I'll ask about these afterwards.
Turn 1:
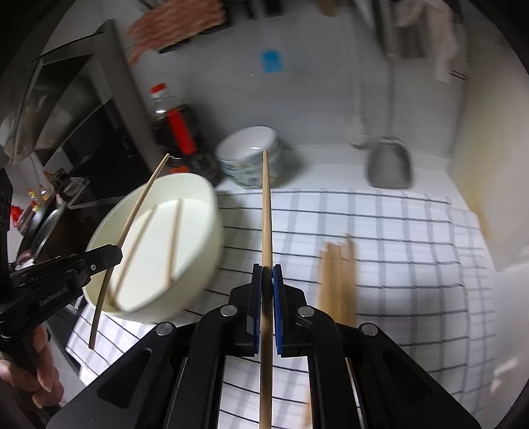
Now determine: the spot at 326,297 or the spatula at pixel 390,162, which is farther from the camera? spatula at pixel 390,162
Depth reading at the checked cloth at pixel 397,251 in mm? 250
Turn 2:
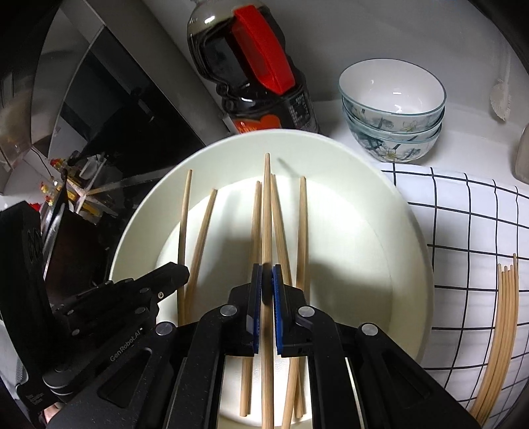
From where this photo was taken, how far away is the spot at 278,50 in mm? 126
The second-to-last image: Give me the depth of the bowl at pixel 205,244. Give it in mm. 238
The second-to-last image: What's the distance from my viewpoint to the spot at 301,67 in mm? 277
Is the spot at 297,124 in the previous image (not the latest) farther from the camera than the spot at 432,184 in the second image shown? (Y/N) Y
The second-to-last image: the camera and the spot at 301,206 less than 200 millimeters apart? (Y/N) N
